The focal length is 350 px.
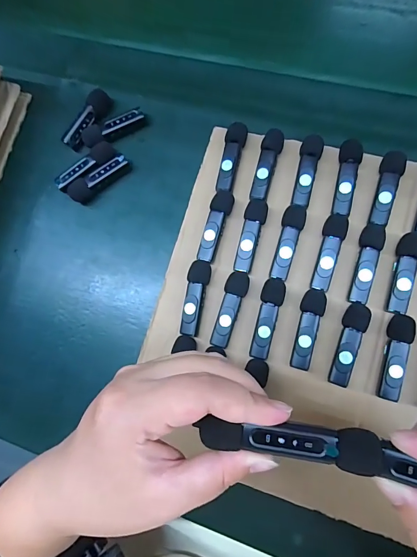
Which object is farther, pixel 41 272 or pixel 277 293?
pixel 41 272

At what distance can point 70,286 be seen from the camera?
1.100 ft

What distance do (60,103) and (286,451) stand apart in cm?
38.4

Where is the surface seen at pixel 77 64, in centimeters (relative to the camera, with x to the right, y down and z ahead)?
(-13.9, -22.7, 36.7)

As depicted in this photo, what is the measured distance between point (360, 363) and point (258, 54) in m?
0.318

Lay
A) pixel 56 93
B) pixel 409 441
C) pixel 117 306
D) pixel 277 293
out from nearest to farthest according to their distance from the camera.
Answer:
1. pixel 409 441
2. pixel 277 293
3. pixel 117 306
4. pixel 56 93

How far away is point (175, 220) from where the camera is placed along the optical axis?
326 millimetres

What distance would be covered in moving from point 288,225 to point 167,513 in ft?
0.729

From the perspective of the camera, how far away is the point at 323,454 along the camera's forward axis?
0.524ft

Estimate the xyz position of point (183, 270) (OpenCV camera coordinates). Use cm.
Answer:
(-2.2, -0.7, 30.5)

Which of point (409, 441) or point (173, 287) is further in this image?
point (173, 287)

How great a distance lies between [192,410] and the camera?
152 millimetres

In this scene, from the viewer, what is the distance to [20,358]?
1.073ft

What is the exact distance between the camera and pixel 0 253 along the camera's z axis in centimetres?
34.9

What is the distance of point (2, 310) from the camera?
1.116 feet

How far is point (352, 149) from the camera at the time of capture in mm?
297

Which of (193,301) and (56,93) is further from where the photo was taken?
(56,93)

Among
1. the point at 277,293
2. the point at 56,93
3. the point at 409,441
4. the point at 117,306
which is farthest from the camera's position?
the point at 56,93

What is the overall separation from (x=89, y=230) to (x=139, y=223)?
5.1 cm

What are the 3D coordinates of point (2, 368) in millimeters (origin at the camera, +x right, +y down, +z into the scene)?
(-196, 85, 328)

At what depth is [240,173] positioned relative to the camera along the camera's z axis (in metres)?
0.320

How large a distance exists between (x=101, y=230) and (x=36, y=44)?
0.229 metres

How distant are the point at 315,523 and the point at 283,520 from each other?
2.4 cm
